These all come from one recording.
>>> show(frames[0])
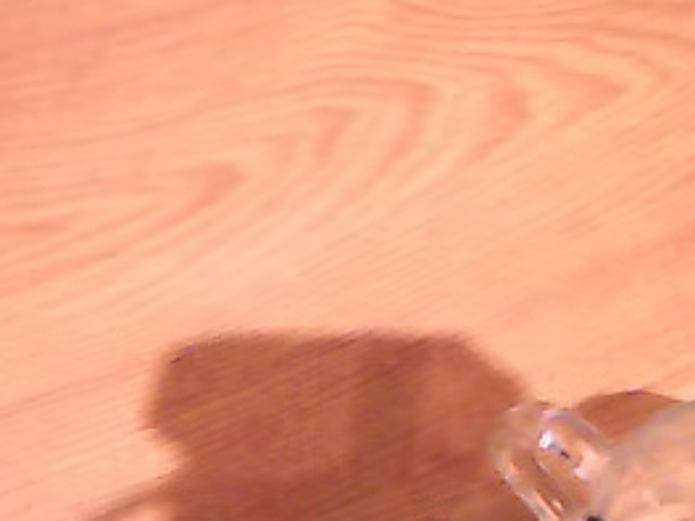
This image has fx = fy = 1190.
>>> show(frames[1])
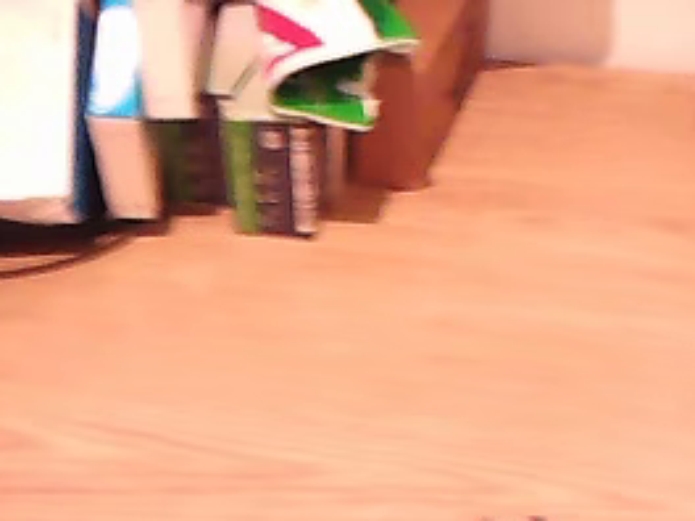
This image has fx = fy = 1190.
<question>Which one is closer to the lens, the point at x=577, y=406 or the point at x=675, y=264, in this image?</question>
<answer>point at x=577, y=406</answer>
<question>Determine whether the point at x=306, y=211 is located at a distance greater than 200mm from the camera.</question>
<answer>yes</answer>
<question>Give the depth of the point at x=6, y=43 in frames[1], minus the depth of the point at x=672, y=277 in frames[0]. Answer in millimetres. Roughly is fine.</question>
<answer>116</answer>
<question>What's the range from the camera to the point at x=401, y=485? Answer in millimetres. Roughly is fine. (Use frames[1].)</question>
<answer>333</answer>
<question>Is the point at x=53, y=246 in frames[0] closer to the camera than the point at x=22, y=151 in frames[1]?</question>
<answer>yes</answer>
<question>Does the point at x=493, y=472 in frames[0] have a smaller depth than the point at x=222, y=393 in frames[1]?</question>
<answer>yes</answer>
